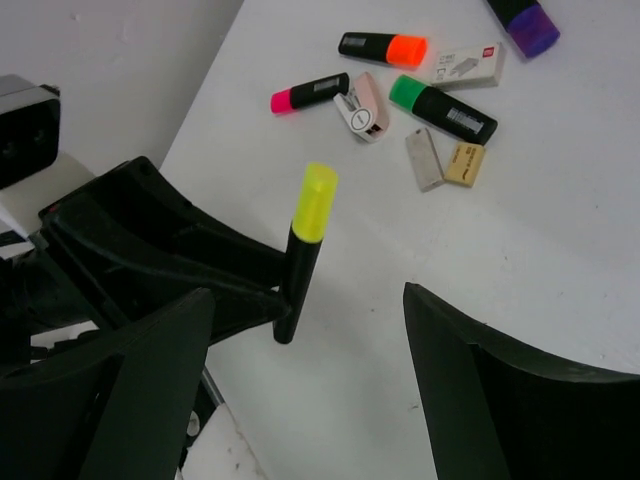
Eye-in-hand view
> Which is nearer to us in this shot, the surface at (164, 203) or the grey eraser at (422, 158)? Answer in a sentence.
The surface at (164, 203) is closer to the camera.
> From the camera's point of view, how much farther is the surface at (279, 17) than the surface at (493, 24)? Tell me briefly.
Just about 18.6 centimeters.
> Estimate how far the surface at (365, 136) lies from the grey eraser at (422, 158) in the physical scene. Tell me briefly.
roughly 6.5 centimeters
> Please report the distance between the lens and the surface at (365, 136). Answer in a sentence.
That's 37.7 centimeters.
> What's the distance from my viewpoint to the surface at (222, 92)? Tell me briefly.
Maybe 57.1 centimeters.
